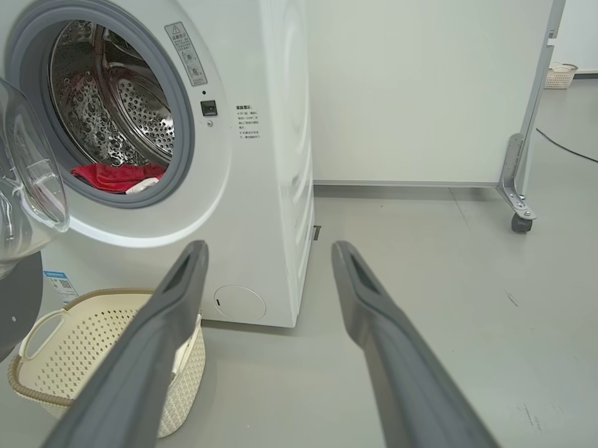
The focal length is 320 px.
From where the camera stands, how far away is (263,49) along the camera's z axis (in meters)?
0.397

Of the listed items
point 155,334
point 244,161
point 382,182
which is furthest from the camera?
point 382,182

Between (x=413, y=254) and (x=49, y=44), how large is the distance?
882mm

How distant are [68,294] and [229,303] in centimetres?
41.5

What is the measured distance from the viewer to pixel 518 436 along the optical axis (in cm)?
46.5

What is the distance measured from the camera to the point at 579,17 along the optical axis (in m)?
2.275

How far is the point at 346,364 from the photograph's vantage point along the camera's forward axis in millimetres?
586

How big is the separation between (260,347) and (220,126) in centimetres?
43.0

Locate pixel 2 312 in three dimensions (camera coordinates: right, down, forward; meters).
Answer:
(-0.335, 0.100, 0.307)

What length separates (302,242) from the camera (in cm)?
69.9

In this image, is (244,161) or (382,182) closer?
(244,161)

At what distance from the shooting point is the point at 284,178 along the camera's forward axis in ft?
1.635

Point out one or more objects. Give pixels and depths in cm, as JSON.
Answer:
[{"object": "washing machine", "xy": [264, 150], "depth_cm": 45.7}, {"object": "cream basket", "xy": [102, 324], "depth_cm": 59.5}]

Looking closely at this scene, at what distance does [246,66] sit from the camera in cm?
40.6

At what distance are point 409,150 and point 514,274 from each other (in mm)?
445

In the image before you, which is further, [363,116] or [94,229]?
[363,116]

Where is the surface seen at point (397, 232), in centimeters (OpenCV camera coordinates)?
(28.5, 2.4, 97.7)

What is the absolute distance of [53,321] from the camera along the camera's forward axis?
1.688ft
